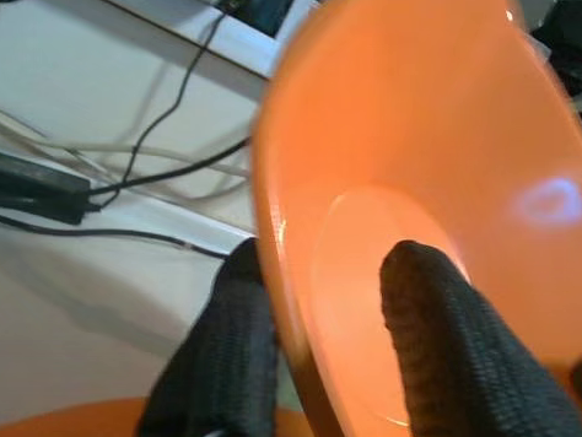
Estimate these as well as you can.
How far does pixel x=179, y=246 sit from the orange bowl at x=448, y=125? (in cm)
37.8

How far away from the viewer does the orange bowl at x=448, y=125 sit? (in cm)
18.9

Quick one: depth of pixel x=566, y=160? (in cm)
21.3

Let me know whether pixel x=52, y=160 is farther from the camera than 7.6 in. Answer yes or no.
yes

